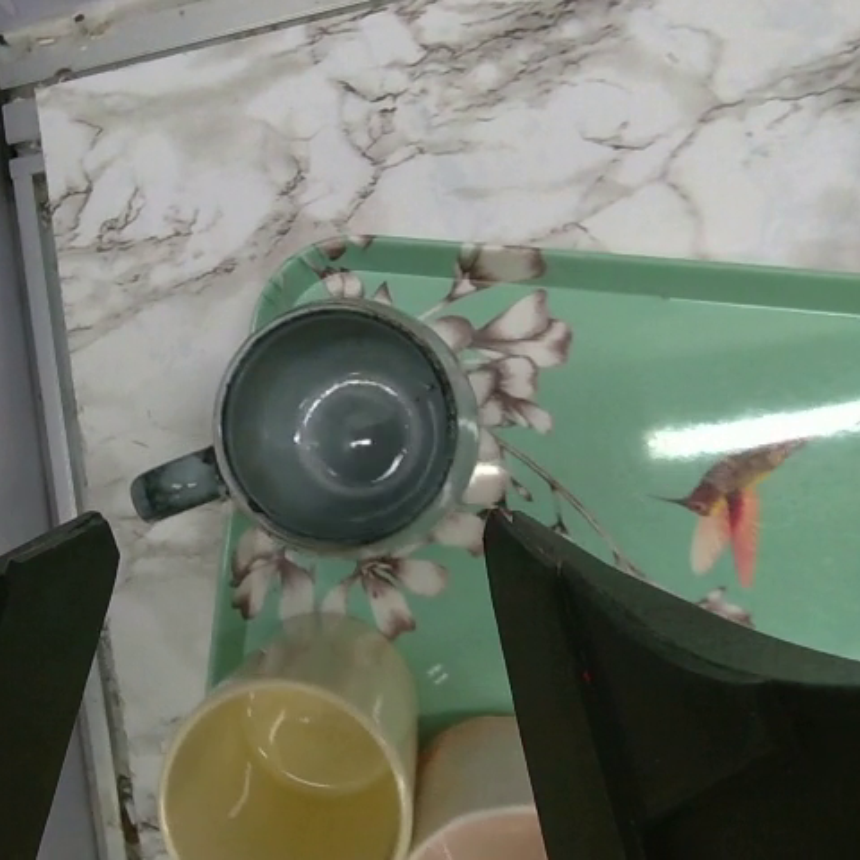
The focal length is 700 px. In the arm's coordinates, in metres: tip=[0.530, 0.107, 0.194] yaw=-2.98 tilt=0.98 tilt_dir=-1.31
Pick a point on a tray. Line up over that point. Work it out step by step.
Tray: pixel (694, 416)
Spot straight below the gripper: (348, 518)
Offset right in the picture ≈ 0.138 m
Offset up in the picture ≈ 0.041 m
Picture right, in the arm's axes = (cos(yaw), sin(yaw)) = (cos(-2.98), sin(-2.98)) = (-0.987, -0.161)
Picture up, in the arm's axes = (-sin(yaw), cos(yaw)) = (0.161, -0.987)
Move = offset right · picture right + offset up · picture up = 0.138 · (-0.987, -0.161) + 0.041 · (0.161, -0.987) = (-0.130, -0.063) m
New position = tip + move = (0.530, 0.107) + (-0.130, -0.063) = (0.400, 0.044) m
Length of the move = √((-0.130)² + (-0.063)²) = 0.144 m
Lined up before moving (within 0.02 m)? 0.144 ≥ 0.02, so no
